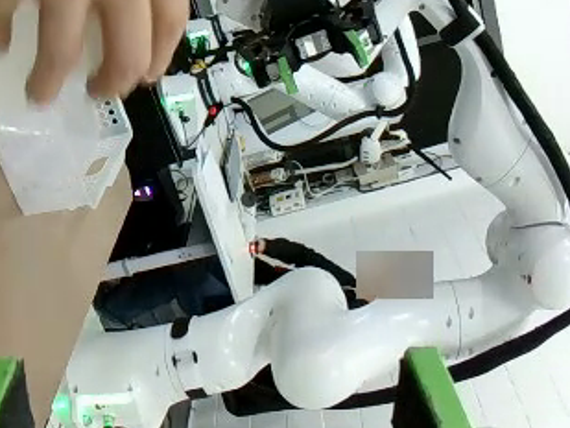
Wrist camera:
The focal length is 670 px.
- How far is the surface at (152, 137) to the surface at (176, 277) (feet)? Digits only.
= 2.1
- The surface at (63, 290) vs the surface at (497, 423): is the first one farther from the camera?
= no
- From the viewpoint of this shot, is the surface at (176, 277) under 10ft away?
= yes
- Which is nearest the camera out of the surface at (214, 211) and the surface at (37, 279)?
= surface at (37, 279)
- Find the distance between the surface at (152, 137) and the camera. Give it in feet. Digits only.
= 6.5
- Camera-to-surface at (126, 273) range (feet)? Digits only.
= 7.4
